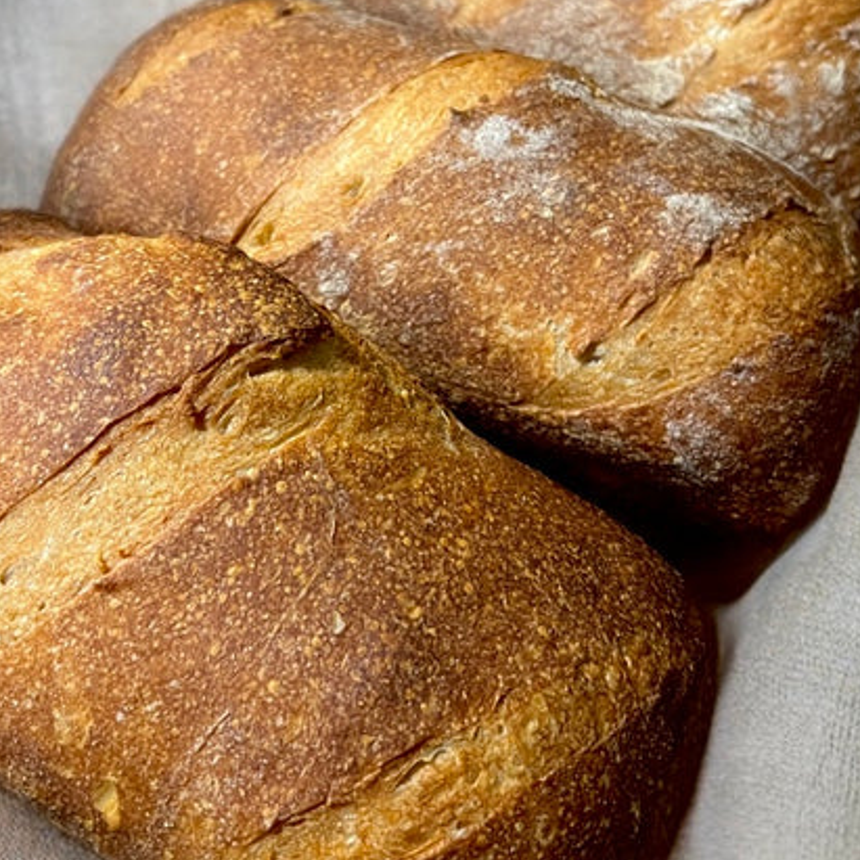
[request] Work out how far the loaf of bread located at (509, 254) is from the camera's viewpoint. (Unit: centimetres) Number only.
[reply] 48.9
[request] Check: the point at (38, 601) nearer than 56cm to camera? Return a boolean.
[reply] True
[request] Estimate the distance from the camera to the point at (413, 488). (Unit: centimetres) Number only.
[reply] 44.5
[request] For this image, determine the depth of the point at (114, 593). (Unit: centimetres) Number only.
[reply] 42.8
